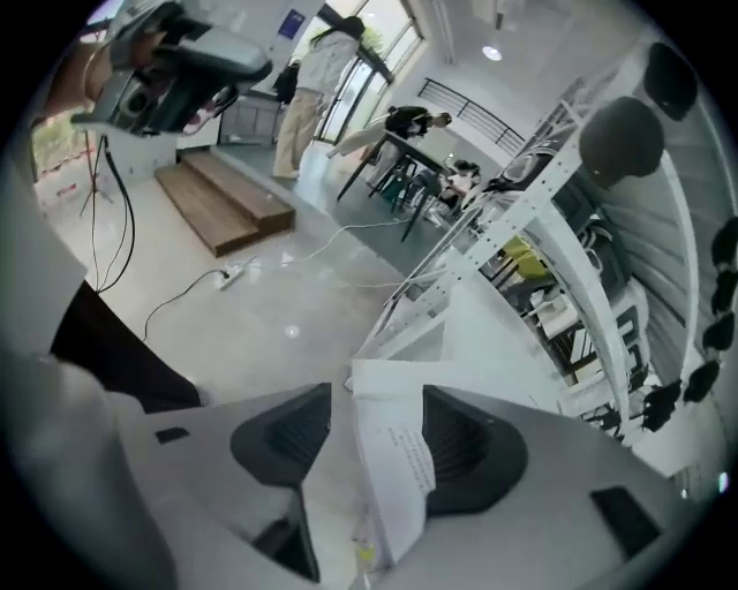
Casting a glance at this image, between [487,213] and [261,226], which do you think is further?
[487,213]

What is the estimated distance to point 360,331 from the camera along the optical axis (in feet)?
3.54

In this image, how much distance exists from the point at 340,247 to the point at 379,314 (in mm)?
568

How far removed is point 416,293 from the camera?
1.19m

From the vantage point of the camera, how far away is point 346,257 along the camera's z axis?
1.26 meters

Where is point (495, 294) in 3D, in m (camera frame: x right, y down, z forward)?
(0.679, -0.022, 0.844)

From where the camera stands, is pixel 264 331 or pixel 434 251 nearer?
pixel 264 331

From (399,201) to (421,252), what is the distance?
109.3 cm

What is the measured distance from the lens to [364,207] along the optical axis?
162.6cm

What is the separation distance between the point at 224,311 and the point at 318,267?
68.7 centimetres

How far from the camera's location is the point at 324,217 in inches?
46.32

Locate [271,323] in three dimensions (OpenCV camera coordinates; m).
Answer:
(-0.525, 0.130, 0.827)

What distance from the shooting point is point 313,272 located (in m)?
1.18

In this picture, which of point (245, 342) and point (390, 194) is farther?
point (390, 194)

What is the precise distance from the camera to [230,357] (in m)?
0.63

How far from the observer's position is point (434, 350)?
422 millimetres

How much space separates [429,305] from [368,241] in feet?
2.89

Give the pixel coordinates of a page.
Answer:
(392, 461)
